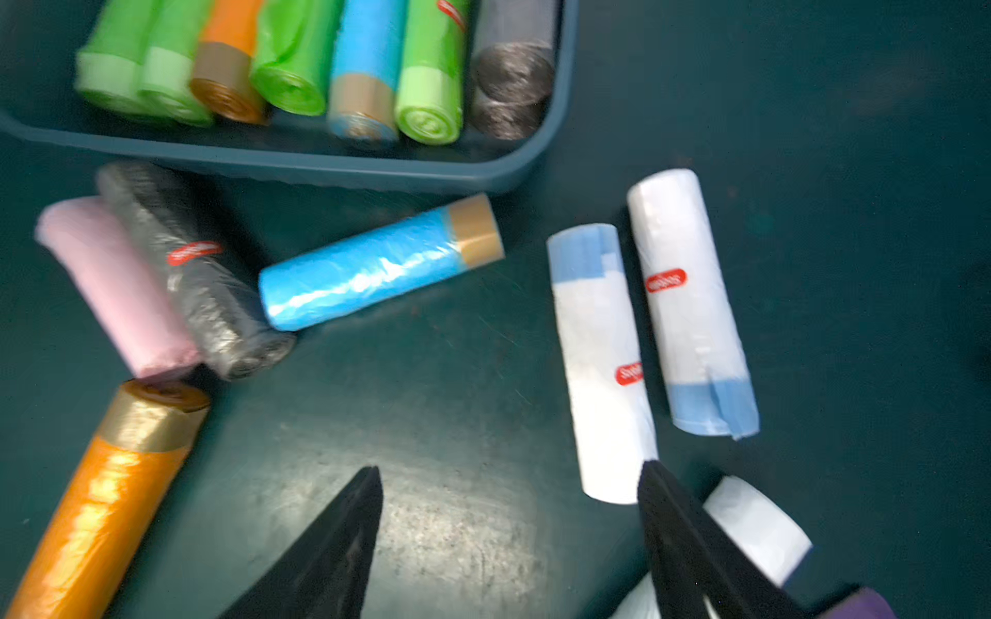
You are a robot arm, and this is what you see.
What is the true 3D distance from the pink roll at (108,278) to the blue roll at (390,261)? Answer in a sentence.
The direct distance between the pink roll at (108,278) and the blue roll at (390,261) works out to 18.6 centimeters.

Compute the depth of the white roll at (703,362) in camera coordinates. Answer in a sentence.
Seen from the camera, the white roll at (703,362) lies at a depth of 19.7 centimeters.

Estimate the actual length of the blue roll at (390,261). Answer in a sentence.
At its longest, the blue roll at (390,261) measures roughly 15.0 centimeters.

